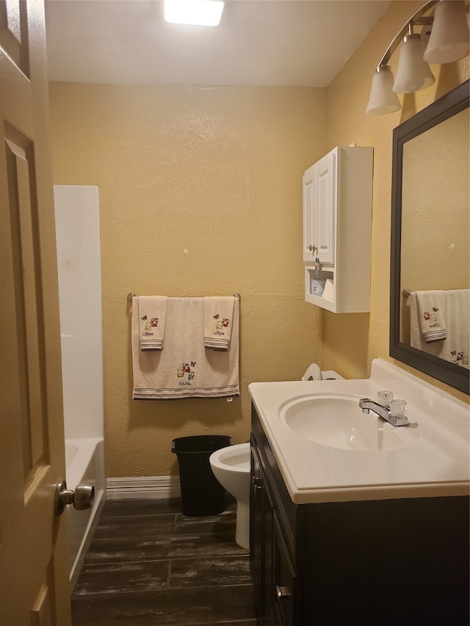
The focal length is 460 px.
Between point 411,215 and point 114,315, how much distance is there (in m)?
1.74

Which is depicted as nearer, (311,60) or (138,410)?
(311,60)

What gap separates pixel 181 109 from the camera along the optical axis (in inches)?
102

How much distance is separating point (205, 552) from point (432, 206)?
6.16ft

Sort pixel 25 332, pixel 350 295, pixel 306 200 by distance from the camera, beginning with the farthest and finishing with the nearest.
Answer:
pixel 306 200 → pixel 350 295 → pixel 25 332

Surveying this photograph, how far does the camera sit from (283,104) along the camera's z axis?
2.65m

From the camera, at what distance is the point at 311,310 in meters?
2.79

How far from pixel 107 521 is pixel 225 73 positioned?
98.4 inches

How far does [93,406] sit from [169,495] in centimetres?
72

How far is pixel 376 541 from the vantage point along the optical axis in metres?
1.08

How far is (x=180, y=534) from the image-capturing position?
2426 mm

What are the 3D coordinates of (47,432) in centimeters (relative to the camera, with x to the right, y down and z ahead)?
(-35, 22, 86)

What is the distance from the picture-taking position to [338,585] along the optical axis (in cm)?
108

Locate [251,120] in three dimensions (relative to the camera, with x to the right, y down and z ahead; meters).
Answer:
(0.09, -1.10, 2.64)

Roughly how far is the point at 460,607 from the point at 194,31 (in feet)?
7.26

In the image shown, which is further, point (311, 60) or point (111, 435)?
point (111, 435)

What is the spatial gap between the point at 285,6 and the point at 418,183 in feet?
2.95

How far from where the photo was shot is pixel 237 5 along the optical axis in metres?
1.79

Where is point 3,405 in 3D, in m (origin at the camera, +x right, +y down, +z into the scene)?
(-0.32, 0.13, 0.64)

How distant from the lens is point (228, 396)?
2.72 m

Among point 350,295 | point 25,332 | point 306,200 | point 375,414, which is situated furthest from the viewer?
point 306,200

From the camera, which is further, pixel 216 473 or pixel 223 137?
pixel 223 137

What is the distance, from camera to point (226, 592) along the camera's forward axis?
2.00 metres
